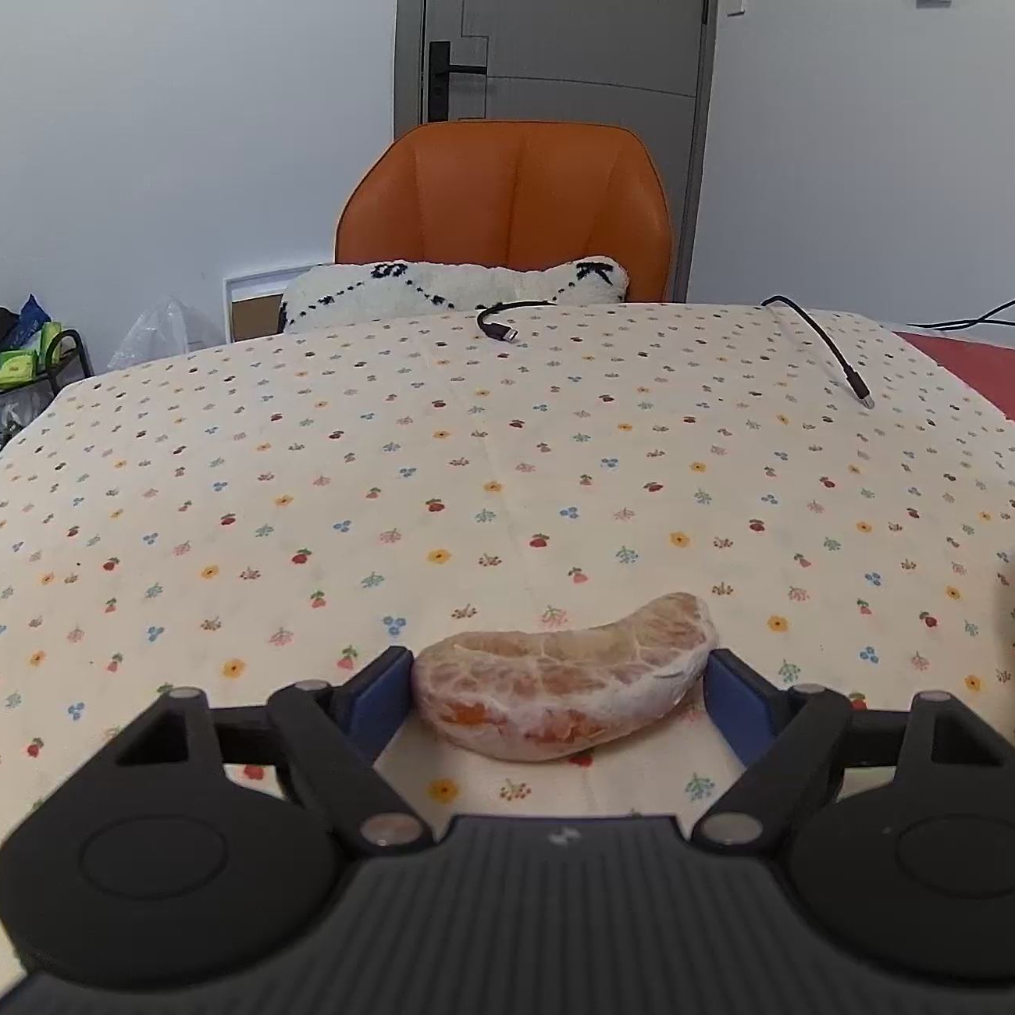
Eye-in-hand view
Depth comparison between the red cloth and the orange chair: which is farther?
orange chair

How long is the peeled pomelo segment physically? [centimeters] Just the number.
7.4

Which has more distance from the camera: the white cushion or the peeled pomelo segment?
white cushion

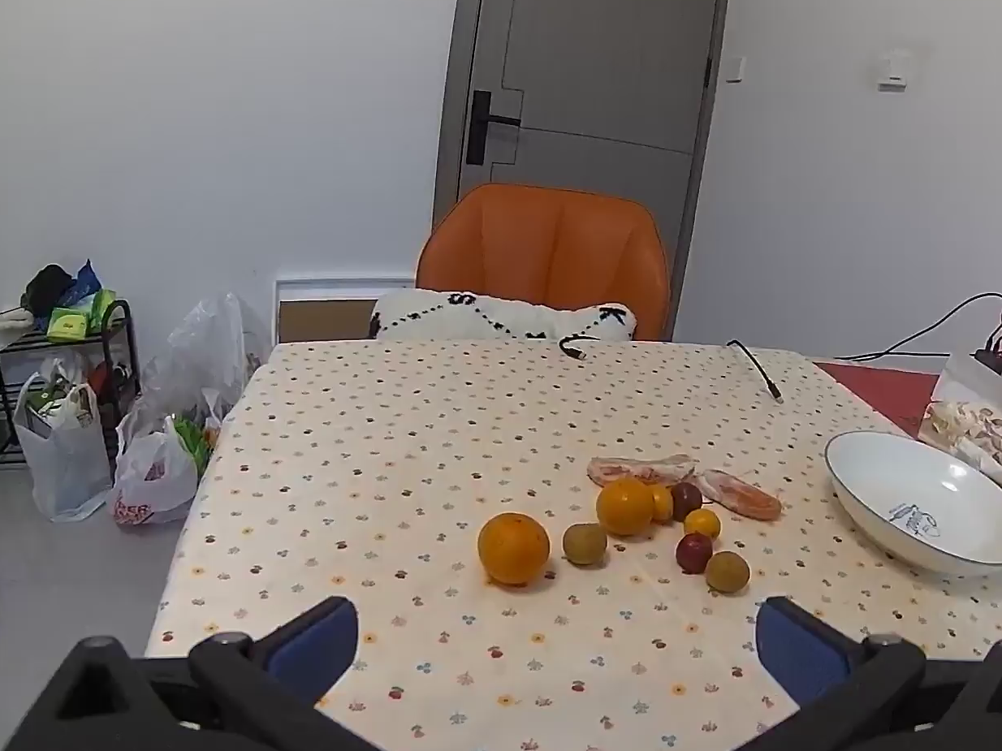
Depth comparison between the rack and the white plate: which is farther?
rack

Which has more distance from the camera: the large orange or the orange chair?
orange chair

